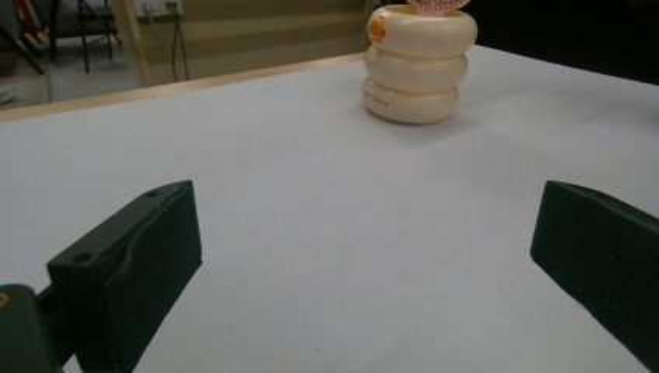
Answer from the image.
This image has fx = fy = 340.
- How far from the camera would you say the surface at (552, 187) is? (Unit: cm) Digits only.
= 8.9
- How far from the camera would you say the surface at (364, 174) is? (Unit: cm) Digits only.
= 26.3
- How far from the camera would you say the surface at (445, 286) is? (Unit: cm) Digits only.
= 17.7
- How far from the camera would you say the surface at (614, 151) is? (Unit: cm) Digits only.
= 31.2
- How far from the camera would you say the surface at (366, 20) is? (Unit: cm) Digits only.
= 172.1
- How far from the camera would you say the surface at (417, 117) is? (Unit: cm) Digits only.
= 33.0
